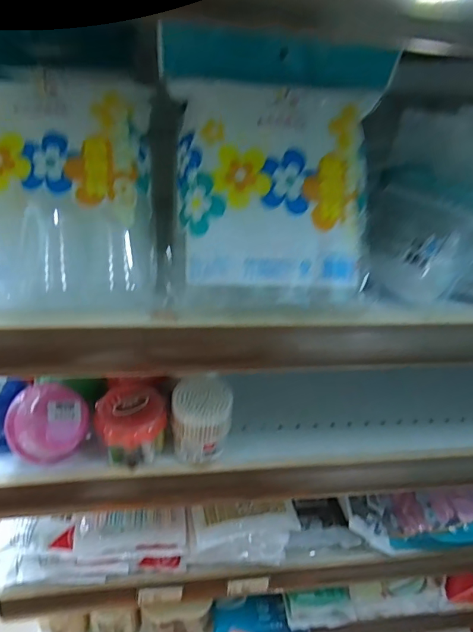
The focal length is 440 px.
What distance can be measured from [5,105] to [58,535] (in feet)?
1.67

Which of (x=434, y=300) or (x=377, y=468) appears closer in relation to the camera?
(x=434, y=300)

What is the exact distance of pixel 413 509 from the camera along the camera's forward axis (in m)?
0.71

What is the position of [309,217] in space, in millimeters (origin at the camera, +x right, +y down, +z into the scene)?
(58, -78, 350)

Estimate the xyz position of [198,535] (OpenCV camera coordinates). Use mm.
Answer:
(-50, 284, 574)

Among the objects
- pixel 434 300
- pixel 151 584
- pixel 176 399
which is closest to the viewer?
pixel 434 300

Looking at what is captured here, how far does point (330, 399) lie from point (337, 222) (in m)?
0.26

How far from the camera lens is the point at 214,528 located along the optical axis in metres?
0.58

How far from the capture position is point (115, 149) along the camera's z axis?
13.81 inches

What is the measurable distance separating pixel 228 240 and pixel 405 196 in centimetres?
19.1

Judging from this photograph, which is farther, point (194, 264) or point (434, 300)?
point (434, 300)

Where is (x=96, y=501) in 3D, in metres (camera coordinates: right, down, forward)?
(-0.171, 0.227, 0.540)

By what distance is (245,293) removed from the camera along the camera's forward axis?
1.225 feet

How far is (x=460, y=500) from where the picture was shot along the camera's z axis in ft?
2.32

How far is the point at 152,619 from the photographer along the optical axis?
2.366ft

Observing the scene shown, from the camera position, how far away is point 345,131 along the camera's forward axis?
351mm

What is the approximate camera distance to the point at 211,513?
0.59m

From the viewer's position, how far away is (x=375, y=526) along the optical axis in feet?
2.15

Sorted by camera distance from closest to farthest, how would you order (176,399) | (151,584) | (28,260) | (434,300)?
1. (28,260)
2. (434,300)
3. (176,399)
4. (151,584)

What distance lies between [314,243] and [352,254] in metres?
0.04

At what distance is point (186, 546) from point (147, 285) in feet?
1.29

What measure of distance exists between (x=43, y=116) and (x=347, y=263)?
271 mm

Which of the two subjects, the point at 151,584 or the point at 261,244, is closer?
the point at 261,244
